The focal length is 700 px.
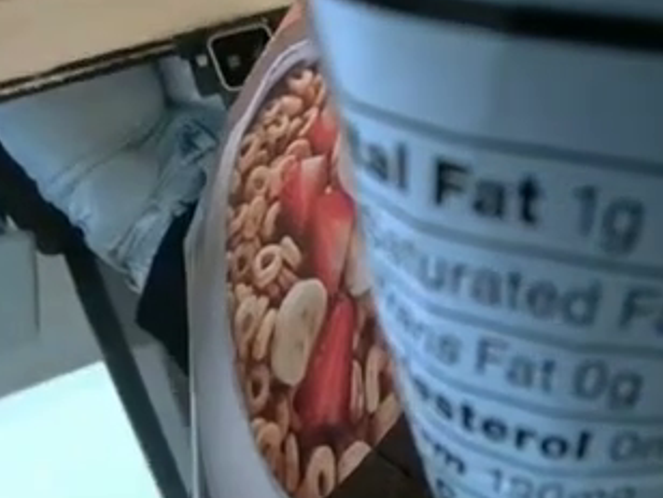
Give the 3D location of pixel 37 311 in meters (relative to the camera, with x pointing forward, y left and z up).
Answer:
(0.971, 0.383, -0.083)

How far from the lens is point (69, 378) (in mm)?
2989

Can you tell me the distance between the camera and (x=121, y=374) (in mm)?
1143

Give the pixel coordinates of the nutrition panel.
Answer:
(562, 412)

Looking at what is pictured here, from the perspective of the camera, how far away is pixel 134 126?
82.3 cm

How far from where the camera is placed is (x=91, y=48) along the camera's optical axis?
0.47m

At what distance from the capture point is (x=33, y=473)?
2.86 meters

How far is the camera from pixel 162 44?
19.33 inches

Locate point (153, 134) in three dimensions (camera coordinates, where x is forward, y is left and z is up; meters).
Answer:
(0.831, 0.199, 0.130)

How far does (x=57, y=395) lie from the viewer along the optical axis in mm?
2971

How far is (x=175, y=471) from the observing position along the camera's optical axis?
1.13 meters
